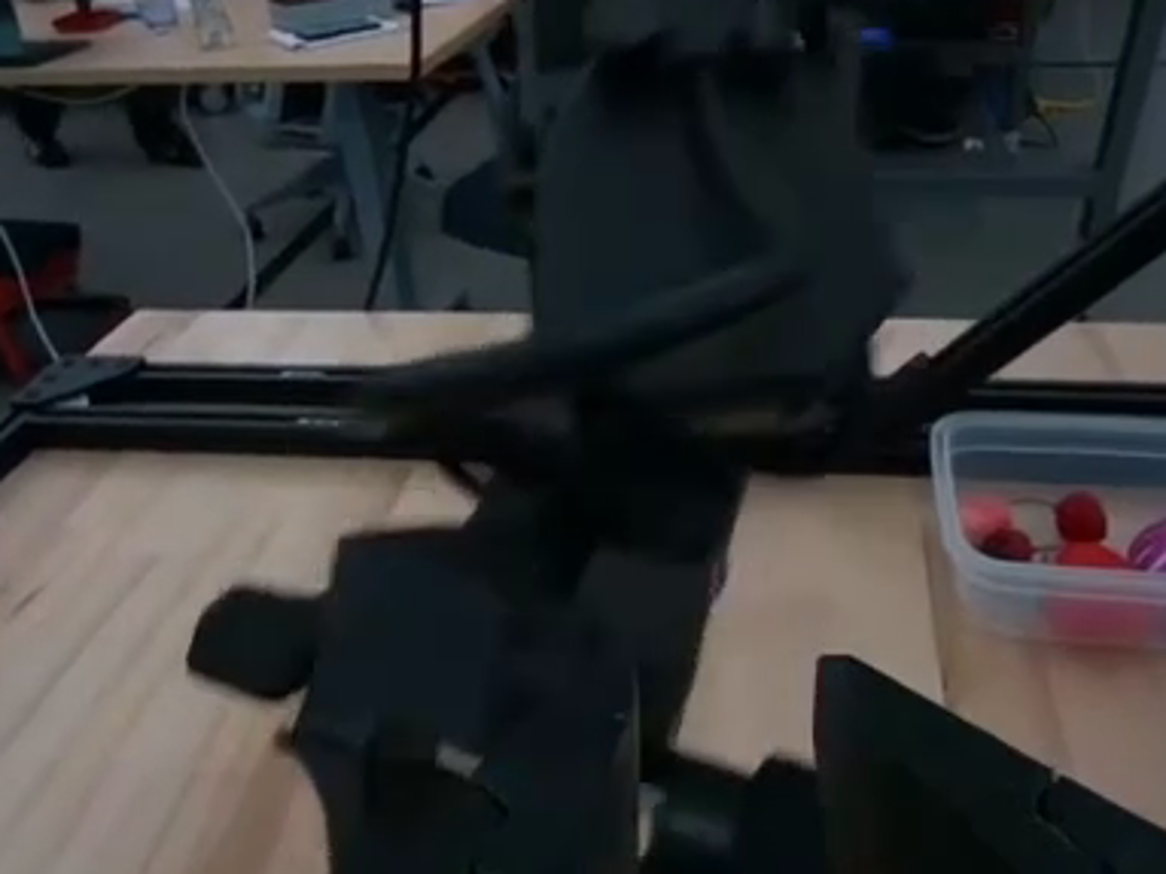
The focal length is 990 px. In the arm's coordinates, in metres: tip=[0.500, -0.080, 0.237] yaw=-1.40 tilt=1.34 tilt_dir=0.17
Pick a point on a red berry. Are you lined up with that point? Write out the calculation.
Red berry: at (1079, 510)
Going straight down, the gripper lands: below the image
Error right in the image ≈ 0.198 m
Error up in the image ≈ 0.315 m
Image right, in the arm's axes = (cos(yaw), sin(yaw)) = (cos(-1.40), sin(-1.40)) = (0.170, -0.985)
Image up, in the arm's axes = (-sin(yaw), cos(yaw)) = (0.985, 0.170)
Move = error right × image right + error up × image up = 0.198 × (0.170, -0.985) + 0.315 × (0.985, 0.170) = (0.344, -0.141) m
Goal = tip + move = (0.500, -0.080) + (0.344, -0.141) = (0.844, -0.221) m
Length of the move = √(0.344² + (-0.141)²) = 0.372 m
Lined up (within 0.02 m)? 0.372 ≥ 0.02, so no
